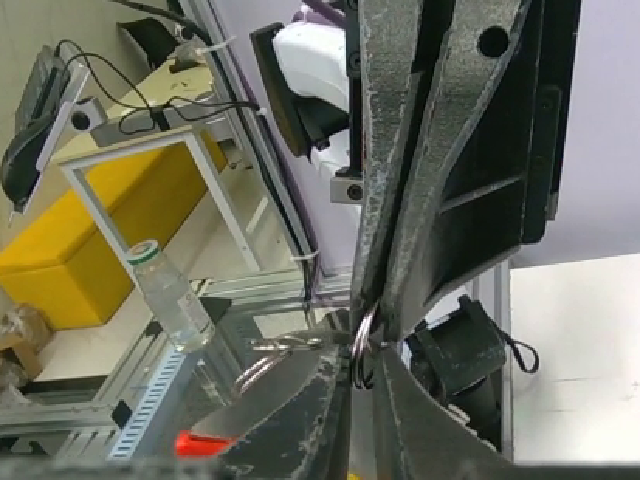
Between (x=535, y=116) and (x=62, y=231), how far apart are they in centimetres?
276.5

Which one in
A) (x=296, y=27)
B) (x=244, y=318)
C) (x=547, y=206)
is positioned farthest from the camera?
(x=244, y=318)

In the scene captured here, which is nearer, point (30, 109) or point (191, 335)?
point (30, 109)

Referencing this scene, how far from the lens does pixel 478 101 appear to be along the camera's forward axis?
14.9cm

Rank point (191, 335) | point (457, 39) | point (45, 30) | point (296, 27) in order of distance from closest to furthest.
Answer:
1. point (457, 39)
2. point (296, 27)
3. point (191, 335)
4. point (45, 30)

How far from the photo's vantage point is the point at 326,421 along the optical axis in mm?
93

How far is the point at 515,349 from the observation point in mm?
663

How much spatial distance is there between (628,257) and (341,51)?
1.694 ft

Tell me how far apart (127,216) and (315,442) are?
114.49 inches

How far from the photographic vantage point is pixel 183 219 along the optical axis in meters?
3.244

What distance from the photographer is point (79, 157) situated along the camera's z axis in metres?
2.201

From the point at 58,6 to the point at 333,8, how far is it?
9.728ft

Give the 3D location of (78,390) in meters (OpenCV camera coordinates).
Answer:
(-0.914, 0.576, 2.320)

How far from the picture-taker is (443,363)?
518mm

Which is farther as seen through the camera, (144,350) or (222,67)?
(144,350)

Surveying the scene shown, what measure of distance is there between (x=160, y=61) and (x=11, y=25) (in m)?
0.860

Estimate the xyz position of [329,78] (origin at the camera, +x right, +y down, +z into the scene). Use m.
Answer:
(0.008, -0.116, 0.444)

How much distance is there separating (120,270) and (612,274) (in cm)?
240.3

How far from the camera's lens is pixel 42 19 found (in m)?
2.959

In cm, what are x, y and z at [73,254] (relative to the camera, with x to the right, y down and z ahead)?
(-100.5, 6.5, 255.4)

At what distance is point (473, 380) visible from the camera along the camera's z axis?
0.530 meters

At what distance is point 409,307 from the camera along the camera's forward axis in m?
0.142

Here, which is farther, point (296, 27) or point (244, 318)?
point (244, 318)
